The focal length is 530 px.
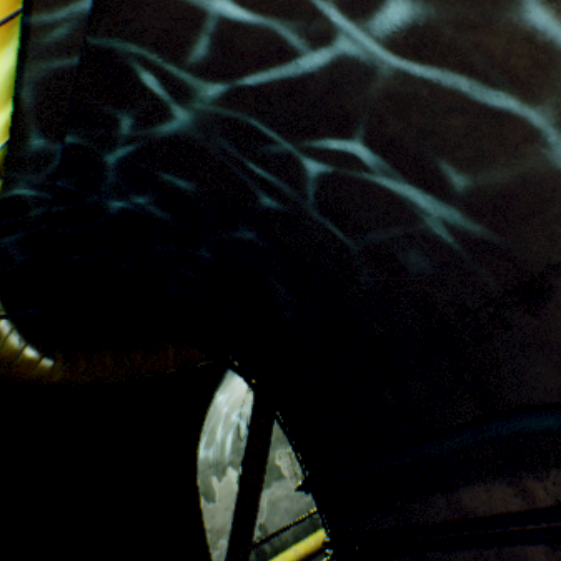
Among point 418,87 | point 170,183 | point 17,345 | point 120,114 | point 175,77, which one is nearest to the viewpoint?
point 418,87

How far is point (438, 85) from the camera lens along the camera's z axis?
7.34ft

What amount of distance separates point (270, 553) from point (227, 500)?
171 cm

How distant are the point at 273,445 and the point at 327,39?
45.8 ft

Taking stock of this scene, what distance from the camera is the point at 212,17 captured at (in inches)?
89.6

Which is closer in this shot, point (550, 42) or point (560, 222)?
point (550, 42)

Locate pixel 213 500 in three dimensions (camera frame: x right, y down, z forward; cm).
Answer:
(-131, 472, 1332)

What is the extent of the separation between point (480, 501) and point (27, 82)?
3.33 m

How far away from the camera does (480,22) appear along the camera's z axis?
6.34 feet

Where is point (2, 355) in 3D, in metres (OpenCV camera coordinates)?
(-2.07, 0.50, 4.70)

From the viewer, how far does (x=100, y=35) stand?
238cm

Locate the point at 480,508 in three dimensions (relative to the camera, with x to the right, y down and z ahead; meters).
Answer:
(1.24, 1.37, 3.36)

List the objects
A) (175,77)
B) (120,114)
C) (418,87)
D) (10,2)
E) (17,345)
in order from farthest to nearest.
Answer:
(17,345)
(120,114)
(175,77)
(418,87)
(10,2)

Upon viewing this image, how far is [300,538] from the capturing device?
14.7 m

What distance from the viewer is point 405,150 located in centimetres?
260

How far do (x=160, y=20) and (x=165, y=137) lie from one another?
812 mm

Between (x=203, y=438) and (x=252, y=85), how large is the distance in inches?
452

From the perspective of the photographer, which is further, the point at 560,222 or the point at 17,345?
the point at 17,345

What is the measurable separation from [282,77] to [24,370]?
3.88m

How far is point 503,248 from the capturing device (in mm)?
2600

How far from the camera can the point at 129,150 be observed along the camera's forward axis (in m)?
3.17

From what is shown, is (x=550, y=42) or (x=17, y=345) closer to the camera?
(x=550, y=42)

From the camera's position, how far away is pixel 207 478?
524 inches
